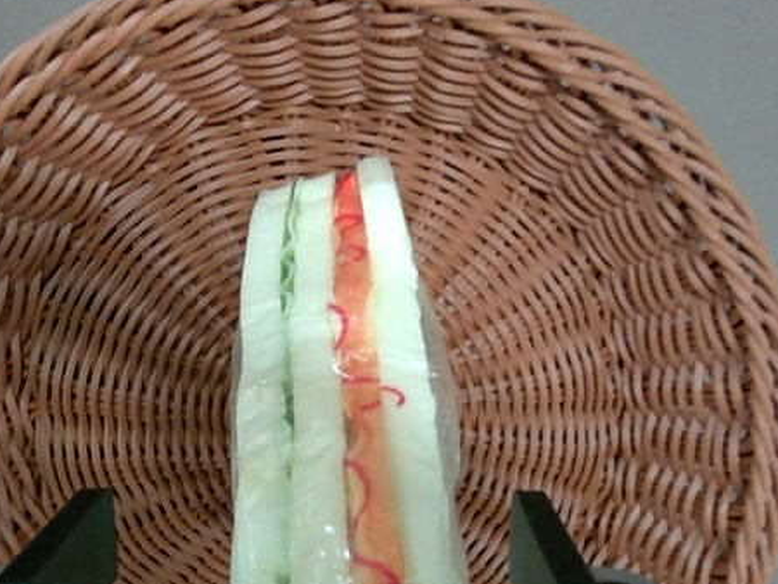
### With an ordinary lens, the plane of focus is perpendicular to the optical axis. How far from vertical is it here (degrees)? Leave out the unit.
83

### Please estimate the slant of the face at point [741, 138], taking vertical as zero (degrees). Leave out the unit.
90

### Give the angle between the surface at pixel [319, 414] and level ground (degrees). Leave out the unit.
46

